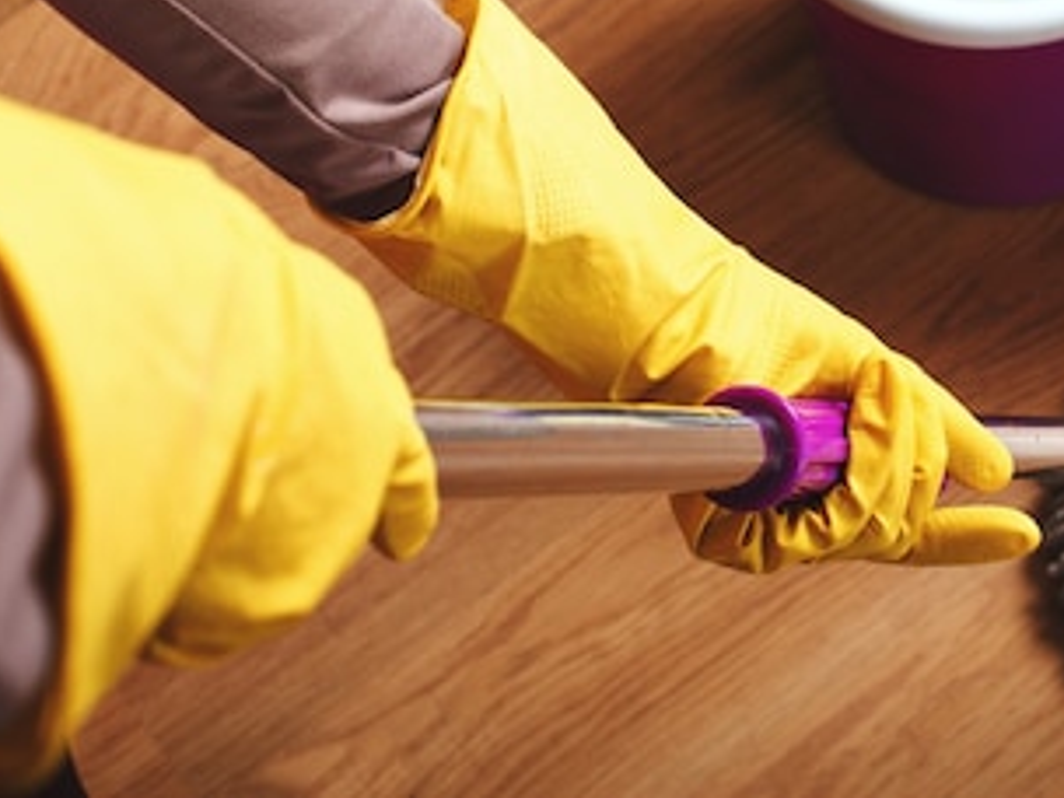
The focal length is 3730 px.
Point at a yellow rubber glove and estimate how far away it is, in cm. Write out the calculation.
Location: (673, 313)
Edges: (442, 124), (1009, 558)
Size in pixels = sqrt((1009 - 442)^2 + (558 - 124)^2) = 714 px
Real size ≈ 29.0 cm
Distance from the camera = focal length * real size / size in pixels = 3730 * 29.0 / 714 = 151.5 cm
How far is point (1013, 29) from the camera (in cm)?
169.2
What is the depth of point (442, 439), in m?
1.22
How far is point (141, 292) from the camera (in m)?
1.11
